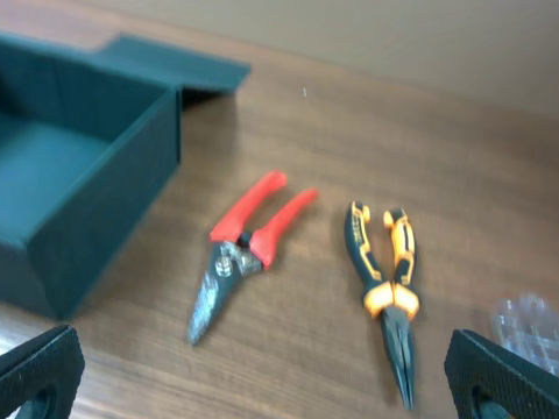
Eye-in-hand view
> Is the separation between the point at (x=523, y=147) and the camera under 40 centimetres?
No.
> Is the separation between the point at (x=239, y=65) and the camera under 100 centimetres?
Yes.
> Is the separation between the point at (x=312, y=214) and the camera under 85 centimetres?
Yes.
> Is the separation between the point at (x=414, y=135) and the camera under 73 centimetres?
Yes.
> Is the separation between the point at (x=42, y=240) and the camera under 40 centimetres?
Yes.
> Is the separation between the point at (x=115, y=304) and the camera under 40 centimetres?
Yes.
